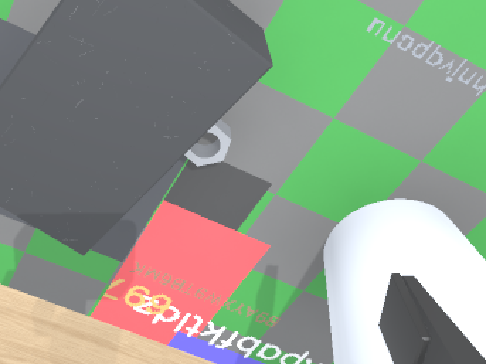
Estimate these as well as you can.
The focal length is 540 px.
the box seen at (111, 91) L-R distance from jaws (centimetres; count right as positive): -2.0
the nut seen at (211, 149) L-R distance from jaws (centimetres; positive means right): 1.1
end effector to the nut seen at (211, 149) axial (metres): 0.072
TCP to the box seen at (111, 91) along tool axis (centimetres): 4.6
